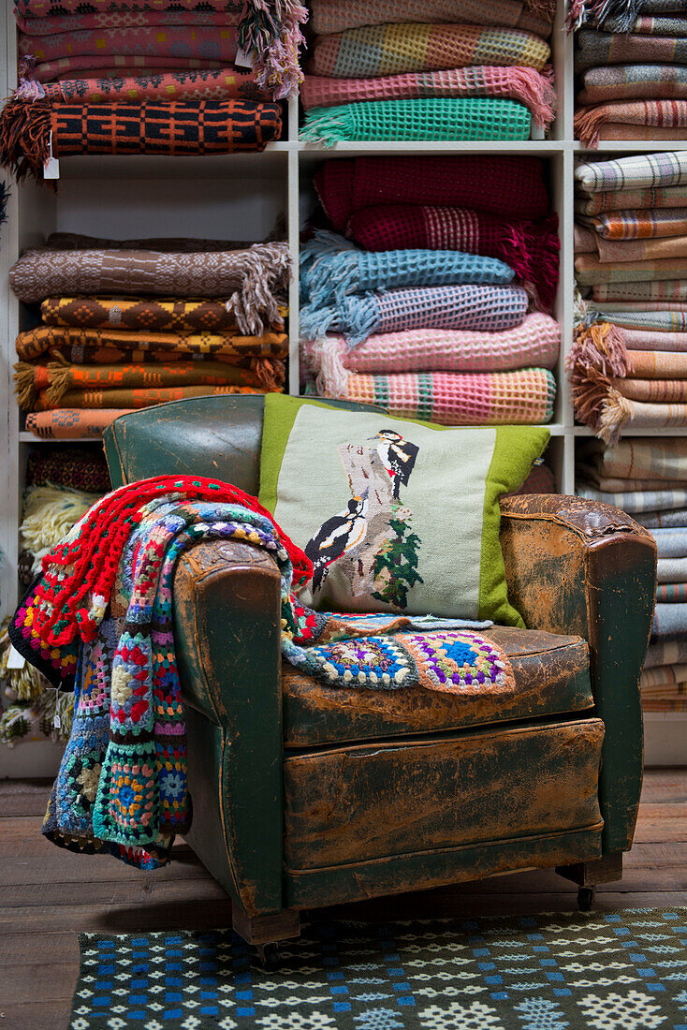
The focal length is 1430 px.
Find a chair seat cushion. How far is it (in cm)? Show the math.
Position in the image: (431, 710)
Endpoints: (285, 722), (588, 669)
Apparent span = √((588 − 285)² + (722 − 669)²) = 308 px
Actual span ≈ 49.1 cm
Depth = focal length × actual span / apparent span = 1430 × 49.1 / 308 = 228.0 cm
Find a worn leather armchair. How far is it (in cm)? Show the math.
Position in the image: (401, 747)
Endpoints: (180, 644), (641, 775)
Apparent span = √((641 − 180)² + (775 − 644)²) = 479 px
Actual span ≈ 77.4 cm
Depth = focal length × actual span / apparent span = 1430 × 77.4 / 479 = 231.1 cm
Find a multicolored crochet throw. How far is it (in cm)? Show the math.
Position in the image: (138, 661)
Endpoints: (55, 682), (484, 625)
Apparent span = √((484 − 55)² + (682 − 625)²) = 433 px
Actual span ≈ 69.5 cm
Depth = focal length × actual span / apparent span = 1430 × 69.5 / 433 = 229.5 cm
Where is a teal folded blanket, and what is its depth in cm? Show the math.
Position in the image: (418, 120)
Endpoints: (303, 125), (530, 117)
Apparent span = √((530 − 303)² + (125 − 117)²) = 227 px
Actual span ≈ 48.8 cm
Depth = focal length × actual span / apparent span = 1430 × 48.8 / 227 = 307.4 cm
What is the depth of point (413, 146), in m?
3.082
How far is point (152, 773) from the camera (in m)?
2.225
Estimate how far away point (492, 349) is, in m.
3.109
